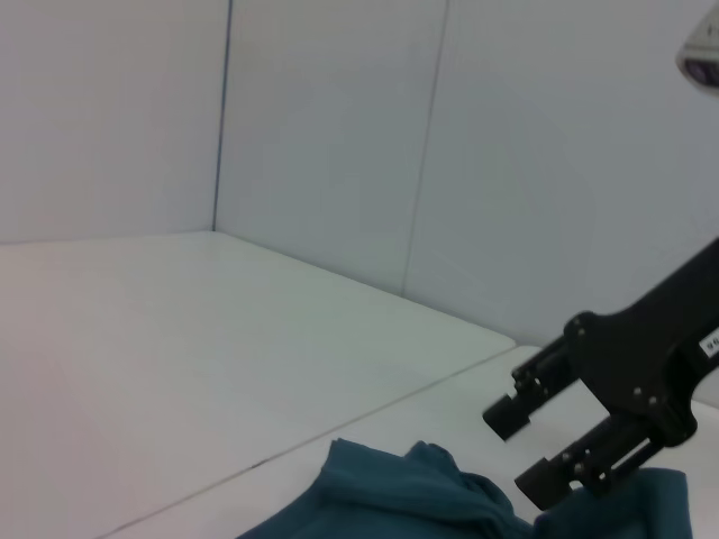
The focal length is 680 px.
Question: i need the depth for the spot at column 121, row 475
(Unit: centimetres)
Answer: 46.4

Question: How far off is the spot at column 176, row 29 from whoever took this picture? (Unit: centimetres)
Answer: 105.4

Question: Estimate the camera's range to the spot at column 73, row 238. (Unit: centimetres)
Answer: 101.0

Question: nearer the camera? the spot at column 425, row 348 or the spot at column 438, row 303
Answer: spot at column 425, row 348

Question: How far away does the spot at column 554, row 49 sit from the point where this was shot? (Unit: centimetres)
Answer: 83.0

